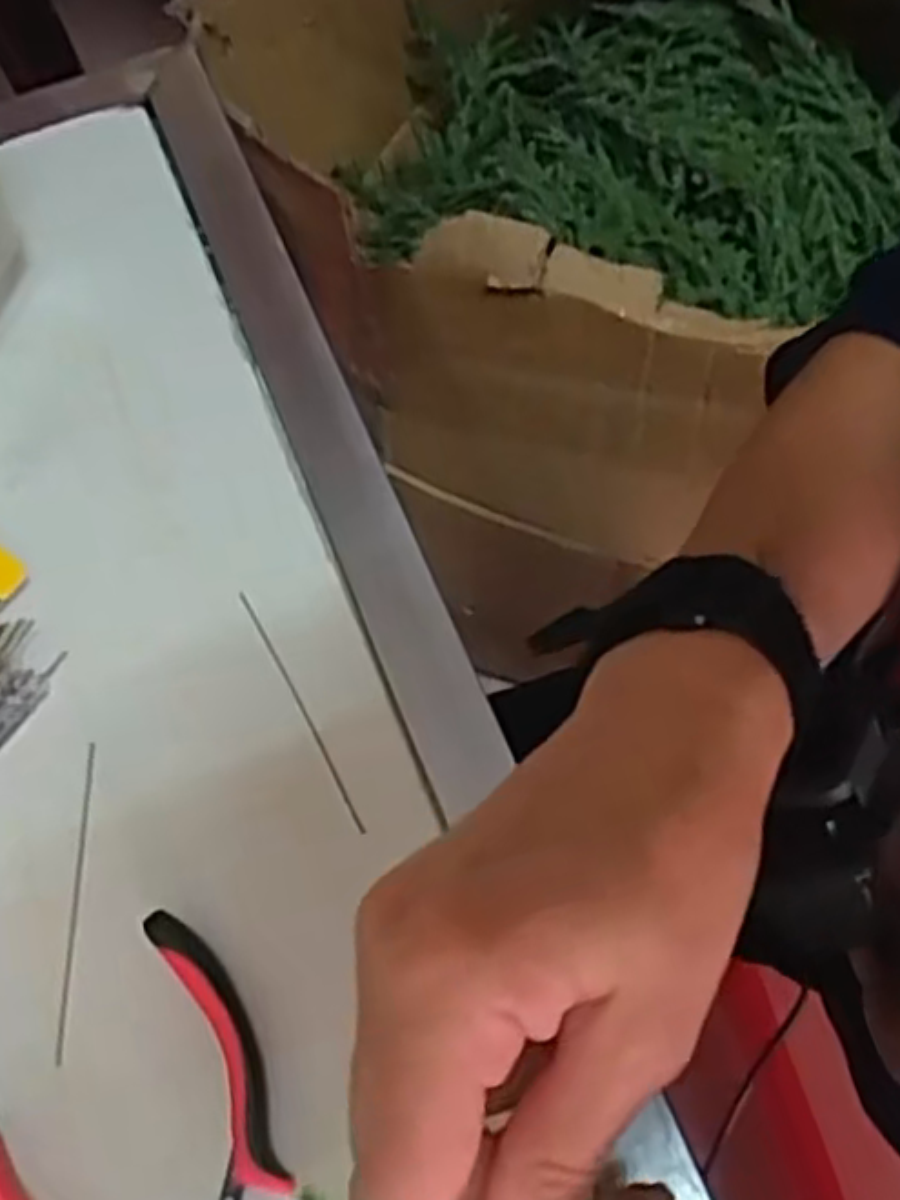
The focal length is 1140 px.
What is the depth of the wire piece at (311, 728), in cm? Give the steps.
Edge pixels: (242, 593), (364, 833)
Physical size ≈ 9.0 cm
Size in pixels = sqrt((364 - 242)^2 + (833 - 593)^2) = 269 px
Distance = focal length * physical size / size in pixels = 1140 * 9.0 / 269 = 38.1 cm
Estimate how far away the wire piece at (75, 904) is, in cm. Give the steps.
Edge pixels: (93, 743), (57, 1067)
Physical size ≈ 10.4 cm
Size in pixels = sqrt((93 - 57)^2 + (1067 - 743)^2) = 326 px
Distance = focal length * physical size / size in pixels = 1140 * 10.4 / 326 = 36.4 cm
